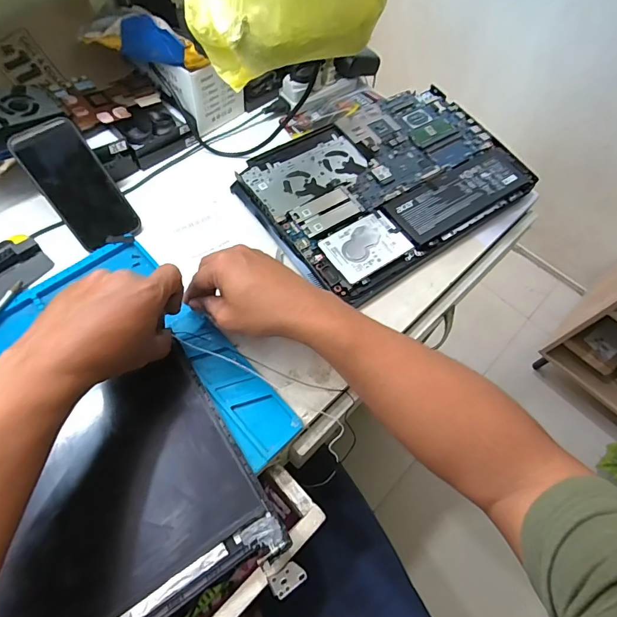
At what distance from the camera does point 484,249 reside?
0.537 metres

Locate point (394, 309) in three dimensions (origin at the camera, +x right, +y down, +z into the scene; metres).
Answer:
(0.101, 0.001, 0.473)

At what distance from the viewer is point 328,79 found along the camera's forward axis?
2.115 feet

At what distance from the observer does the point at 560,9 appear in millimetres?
1090

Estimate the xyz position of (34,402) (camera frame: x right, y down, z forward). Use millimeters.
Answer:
(-184, 63, 264)

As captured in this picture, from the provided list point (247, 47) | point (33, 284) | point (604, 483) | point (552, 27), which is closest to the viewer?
point (604, 483)

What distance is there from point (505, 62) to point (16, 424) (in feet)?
4.912

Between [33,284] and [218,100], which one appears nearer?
[33,284]

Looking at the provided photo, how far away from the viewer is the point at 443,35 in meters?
1.280

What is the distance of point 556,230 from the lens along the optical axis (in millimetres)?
1349

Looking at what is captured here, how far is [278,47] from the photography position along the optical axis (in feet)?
1.094

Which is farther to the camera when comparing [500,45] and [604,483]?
[500,45]

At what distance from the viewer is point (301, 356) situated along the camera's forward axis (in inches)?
17.23

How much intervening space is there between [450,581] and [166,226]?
1008 mm

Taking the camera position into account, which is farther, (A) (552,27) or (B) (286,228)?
(A) (552,27)

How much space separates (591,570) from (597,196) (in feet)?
4.273

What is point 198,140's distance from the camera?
1.897 ft

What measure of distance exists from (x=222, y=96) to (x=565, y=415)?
1.268 meters

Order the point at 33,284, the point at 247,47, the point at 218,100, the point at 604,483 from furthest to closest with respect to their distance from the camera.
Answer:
the point at 218,100, the point at 33,284, the point at 247,47, the point at 604,483

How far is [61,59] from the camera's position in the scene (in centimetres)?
51.6

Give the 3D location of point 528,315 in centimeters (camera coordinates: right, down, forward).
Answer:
(76.9, 2.5, 139.7)

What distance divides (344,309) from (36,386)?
244 mm

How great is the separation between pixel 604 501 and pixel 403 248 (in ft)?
1.012
